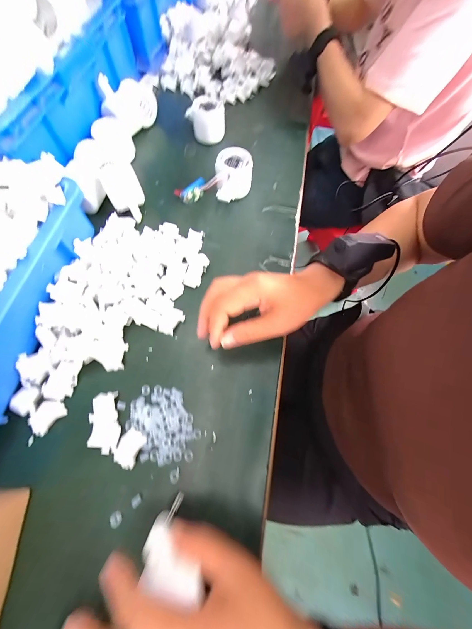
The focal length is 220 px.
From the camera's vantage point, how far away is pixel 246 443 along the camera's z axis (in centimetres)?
25.4

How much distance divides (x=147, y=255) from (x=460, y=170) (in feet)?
1.22

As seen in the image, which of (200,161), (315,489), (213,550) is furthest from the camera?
(200,161)

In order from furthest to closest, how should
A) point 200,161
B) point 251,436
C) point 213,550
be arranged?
point 200,161 → point 251,436 → point 213,550

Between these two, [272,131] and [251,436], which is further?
[272,131]

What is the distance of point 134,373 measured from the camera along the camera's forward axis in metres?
0.28

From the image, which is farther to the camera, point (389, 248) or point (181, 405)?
point (181, 405)

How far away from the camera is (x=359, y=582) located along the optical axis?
2.502 ft

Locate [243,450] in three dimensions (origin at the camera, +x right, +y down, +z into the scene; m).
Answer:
(0.009, 0.153, 0.251)

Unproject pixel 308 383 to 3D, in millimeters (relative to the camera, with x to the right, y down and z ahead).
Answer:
(134, 127, 411)

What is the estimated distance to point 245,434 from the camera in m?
0.26

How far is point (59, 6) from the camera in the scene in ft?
1.12

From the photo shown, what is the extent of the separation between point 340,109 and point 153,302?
0.49m

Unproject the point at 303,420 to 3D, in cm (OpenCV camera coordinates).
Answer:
(11.4, 18.0, 38.0)

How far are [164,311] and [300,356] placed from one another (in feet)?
0.88

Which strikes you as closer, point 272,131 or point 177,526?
point 177,526

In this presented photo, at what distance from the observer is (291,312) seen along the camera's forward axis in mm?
229

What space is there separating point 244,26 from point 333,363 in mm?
872

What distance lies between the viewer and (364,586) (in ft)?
2.48

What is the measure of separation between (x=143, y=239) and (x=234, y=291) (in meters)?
0.20

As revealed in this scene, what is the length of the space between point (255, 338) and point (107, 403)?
19.1 centimetres

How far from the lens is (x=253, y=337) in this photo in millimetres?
235

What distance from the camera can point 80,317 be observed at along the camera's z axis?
0.28 meters
